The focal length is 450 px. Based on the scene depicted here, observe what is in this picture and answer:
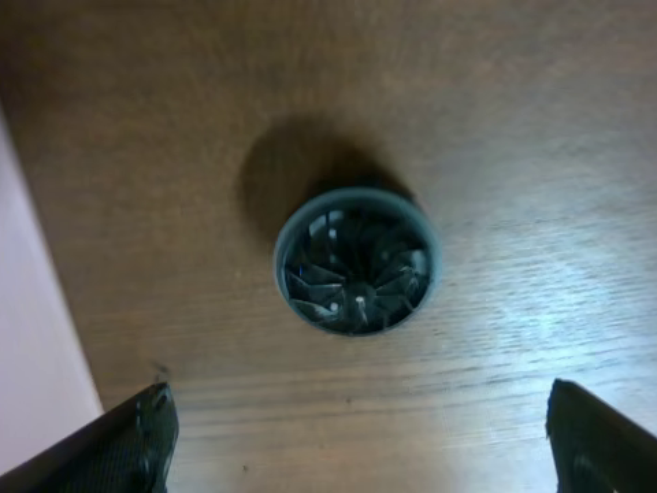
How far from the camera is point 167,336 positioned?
179mm

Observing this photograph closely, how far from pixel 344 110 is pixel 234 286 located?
0.076 m

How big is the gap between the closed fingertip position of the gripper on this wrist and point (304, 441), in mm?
125

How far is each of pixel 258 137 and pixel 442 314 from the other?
0.314ft

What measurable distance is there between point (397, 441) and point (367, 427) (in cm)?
1.7

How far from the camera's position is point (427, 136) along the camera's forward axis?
5.55 inches

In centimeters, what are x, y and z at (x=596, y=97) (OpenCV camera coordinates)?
(8.4, -4.7, 13.4)

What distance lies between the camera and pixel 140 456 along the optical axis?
0.082 meters

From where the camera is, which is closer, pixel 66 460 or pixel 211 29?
pixel 66 460

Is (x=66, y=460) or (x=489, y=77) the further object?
(x=489, y=77)

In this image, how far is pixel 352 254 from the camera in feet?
0.437

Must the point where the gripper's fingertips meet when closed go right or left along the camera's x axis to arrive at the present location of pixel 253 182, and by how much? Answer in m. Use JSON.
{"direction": "left", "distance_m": 0.029}

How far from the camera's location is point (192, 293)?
17.0 cm

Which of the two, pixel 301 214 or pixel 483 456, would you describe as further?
pixel 483 456

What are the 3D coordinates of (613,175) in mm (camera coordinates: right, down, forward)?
(97, -24, 145)

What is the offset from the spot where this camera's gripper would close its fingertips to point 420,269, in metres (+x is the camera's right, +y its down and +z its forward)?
(0.024, -0.028, 0.042)

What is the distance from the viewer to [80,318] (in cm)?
17.7

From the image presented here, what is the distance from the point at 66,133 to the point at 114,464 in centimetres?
11.1

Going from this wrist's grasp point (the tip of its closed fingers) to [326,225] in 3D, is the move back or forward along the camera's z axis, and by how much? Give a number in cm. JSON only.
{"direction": "forward", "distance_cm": 3.6}

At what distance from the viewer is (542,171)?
0.145 m

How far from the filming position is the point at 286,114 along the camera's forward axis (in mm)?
139

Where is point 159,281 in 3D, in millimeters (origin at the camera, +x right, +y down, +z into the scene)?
(-63, 13, 168)

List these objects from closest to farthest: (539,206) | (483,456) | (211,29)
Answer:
1. (211,29)
2. (539,206)
3. (483,456)

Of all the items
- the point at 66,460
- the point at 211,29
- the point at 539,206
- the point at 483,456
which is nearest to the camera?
the point at 66,460

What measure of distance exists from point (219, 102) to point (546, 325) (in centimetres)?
14.8

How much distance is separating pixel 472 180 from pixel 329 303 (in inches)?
2.49

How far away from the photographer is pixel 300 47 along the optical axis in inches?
5.13
